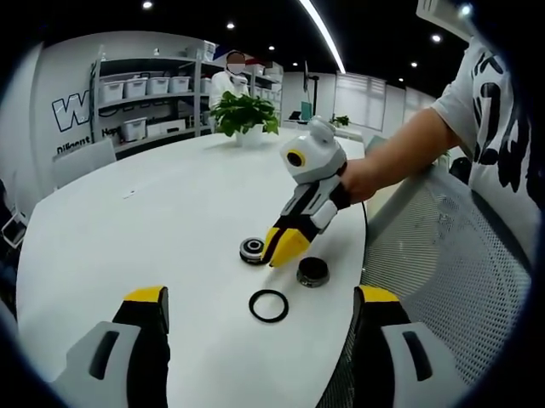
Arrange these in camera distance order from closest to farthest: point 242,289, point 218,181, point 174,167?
1. point 242,289
2. point 218,181
3. point 174,167

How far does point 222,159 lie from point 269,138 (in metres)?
0.65

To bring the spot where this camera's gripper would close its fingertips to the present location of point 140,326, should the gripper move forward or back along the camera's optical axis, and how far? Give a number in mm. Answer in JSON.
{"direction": "back", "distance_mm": 63}

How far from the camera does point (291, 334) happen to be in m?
0.16

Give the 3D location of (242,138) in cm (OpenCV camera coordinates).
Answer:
(-13.0, -36.0, 89.3)

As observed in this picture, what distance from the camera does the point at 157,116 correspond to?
2.17 m

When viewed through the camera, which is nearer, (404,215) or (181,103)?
(404,215)

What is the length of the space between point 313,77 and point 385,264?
88.65 inches

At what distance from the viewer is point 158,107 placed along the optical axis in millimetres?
2120

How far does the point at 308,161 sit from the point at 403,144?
181 mm

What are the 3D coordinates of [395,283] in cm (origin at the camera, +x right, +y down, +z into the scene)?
(18.0, 10.8, 18.8)

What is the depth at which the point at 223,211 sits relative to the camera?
1.204ft

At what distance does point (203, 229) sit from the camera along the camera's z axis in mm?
311

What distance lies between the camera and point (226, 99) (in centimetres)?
79.9

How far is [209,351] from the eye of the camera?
0.13 m

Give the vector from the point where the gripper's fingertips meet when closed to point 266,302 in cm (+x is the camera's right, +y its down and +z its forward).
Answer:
(-0.4, 5.7, 8.1)

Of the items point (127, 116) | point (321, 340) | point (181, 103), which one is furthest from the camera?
point (181, 103)

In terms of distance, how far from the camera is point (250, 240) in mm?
266

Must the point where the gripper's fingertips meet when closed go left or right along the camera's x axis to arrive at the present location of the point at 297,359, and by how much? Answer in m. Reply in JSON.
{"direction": "right", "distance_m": 0.028}

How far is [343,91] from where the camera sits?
431.7 centimetres

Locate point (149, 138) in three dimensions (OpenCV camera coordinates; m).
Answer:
(-1.483, -0.866, 1.805)

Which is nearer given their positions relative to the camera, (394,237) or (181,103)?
(394,237)

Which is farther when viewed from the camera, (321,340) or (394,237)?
(394,237)

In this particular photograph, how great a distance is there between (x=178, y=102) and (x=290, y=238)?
10.126ft

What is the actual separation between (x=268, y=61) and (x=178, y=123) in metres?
3.27

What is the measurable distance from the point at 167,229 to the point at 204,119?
279.5 cm

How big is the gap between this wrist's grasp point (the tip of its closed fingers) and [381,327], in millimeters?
77
